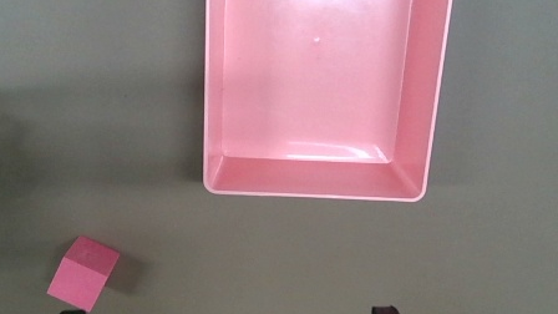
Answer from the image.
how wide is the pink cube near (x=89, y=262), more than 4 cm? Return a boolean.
true

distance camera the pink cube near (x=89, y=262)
I'd estimate 62 cm.

